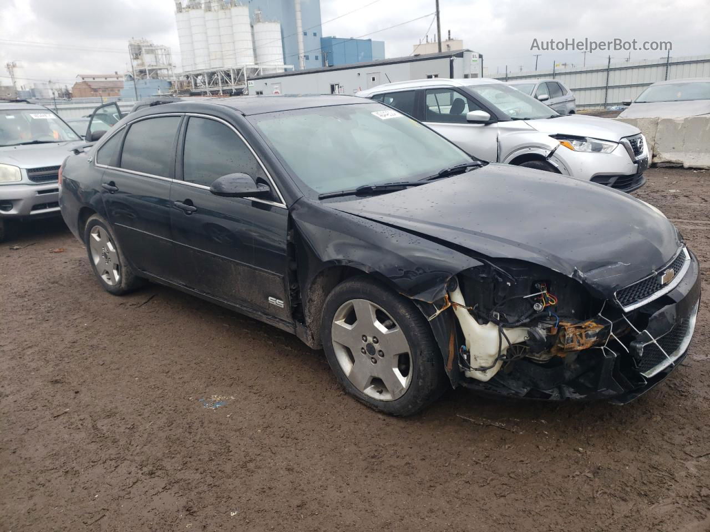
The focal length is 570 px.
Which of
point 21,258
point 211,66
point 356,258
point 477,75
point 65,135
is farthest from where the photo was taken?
point 211,66

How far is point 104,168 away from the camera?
510 centimetres

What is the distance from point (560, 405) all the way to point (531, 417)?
21 centimetres

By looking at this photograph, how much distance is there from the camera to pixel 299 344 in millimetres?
4289

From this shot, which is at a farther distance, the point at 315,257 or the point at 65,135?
the point at 65,135

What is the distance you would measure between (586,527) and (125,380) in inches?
117

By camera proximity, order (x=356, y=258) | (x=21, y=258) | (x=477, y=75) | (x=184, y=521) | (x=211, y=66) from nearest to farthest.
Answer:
(x=184, y=521)
(x=356, y=258)
(x=21, y=258)
(x=477, y=75)
(x=211, y=66)

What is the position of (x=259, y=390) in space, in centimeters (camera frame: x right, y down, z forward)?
(-61, 80, 366)

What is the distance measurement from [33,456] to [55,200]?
572 centimetres

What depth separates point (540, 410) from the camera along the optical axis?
3.22 meters

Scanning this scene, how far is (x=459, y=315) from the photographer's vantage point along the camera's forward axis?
280 cm

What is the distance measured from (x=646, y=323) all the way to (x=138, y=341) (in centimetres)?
359

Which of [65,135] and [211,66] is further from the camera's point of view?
[211,66]

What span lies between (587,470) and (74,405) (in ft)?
9.92

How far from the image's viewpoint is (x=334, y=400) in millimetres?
3488

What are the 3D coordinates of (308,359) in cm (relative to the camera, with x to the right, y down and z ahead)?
(-33, 66, 403)

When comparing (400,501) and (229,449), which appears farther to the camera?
(229,449)

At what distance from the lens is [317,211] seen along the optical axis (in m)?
3.33

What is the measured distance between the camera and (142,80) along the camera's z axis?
62.4m

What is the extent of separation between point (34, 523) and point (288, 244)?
1894mm

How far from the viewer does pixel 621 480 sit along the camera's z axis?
2.64m

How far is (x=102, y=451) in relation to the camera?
3.14 meters

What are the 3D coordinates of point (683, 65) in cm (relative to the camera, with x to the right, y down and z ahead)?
(1457, -889, 2538)
